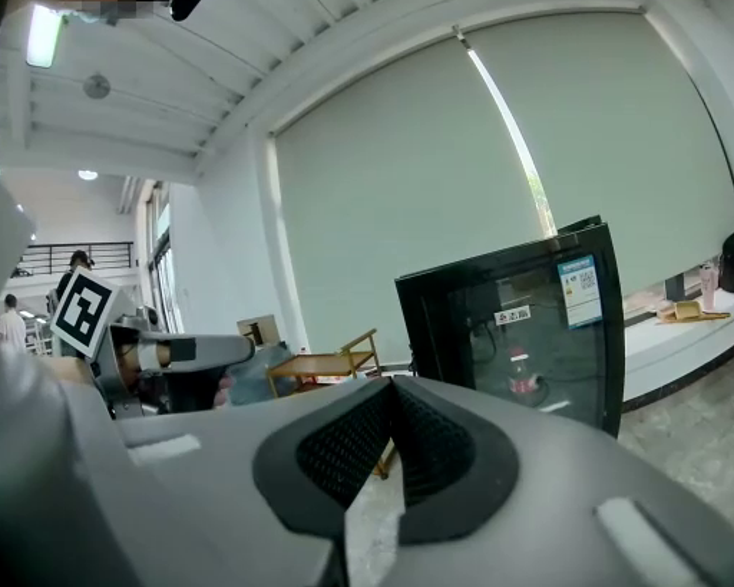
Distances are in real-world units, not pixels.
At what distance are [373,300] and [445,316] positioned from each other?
3.333ft

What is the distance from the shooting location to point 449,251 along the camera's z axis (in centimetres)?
110.8

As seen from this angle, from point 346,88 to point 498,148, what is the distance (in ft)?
3.97

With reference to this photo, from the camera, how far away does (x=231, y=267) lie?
5.898ft

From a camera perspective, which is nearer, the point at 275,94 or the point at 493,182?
the point at 493,182

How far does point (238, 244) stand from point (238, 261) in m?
0.14

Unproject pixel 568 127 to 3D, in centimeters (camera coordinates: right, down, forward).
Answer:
(104.4, -86.5, 65.4)

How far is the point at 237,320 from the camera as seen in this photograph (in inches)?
73.29

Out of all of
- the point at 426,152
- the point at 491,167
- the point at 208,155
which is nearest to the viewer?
the point at 491,167

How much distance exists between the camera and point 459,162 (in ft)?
3.27

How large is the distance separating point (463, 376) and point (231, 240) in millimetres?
2050

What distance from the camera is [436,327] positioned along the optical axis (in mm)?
362

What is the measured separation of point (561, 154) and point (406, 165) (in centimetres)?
87.3

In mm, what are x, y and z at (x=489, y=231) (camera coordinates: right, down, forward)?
(638, -317, 993)

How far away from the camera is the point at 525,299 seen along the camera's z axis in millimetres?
293

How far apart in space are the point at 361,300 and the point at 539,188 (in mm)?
1219

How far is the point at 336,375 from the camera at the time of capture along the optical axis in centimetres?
101.7

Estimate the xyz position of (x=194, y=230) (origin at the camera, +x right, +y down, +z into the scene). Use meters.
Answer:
(-2.049, -0.685, 2.174)

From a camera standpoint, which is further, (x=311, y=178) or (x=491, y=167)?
(x=311, y=178)

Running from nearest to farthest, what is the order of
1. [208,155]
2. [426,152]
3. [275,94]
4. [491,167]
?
[491,167], [426,152], [275,94], [208,155]

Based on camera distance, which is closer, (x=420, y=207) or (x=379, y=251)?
(x=420, y=207)

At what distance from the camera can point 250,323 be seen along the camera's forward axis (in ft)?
5.61

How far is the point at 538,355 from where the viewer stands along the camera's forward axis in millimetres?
299
